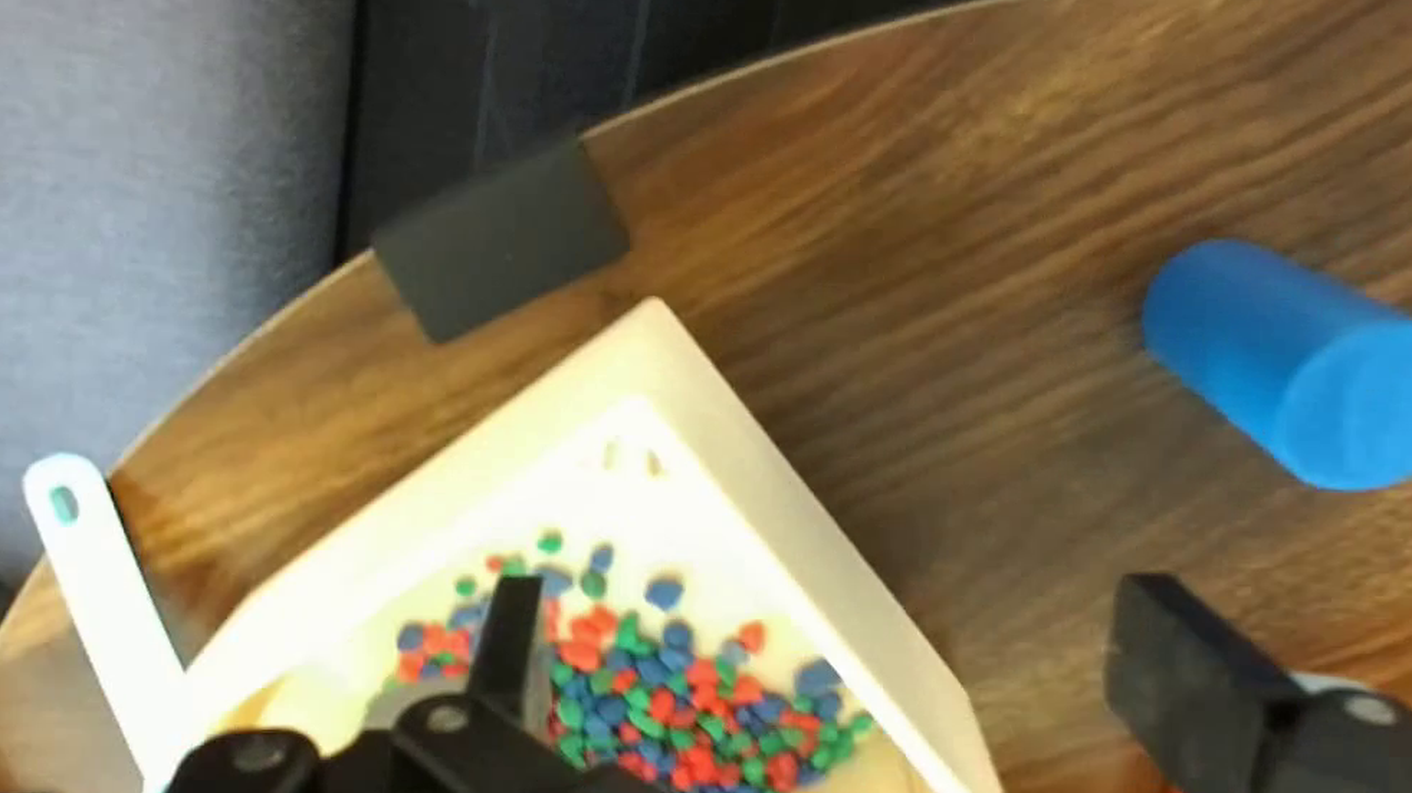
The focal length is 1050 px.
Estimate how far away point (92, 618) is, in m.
0.26
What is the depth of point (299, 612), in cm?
21.8
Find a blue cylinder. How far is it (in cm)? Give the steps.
Pixel: (1336, 378)
Edges: (1264, 448), (1342, 283)
Apparent size = √((1342 - 1264)² + (448 - 283)²) = 183 px
Actual size ≈ 3.2 cm
Distance from the camera = focal length · actual size / apparent size = 1050 · 3.2 / 183 = 18.4 cm
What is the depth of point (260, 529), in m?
0.27
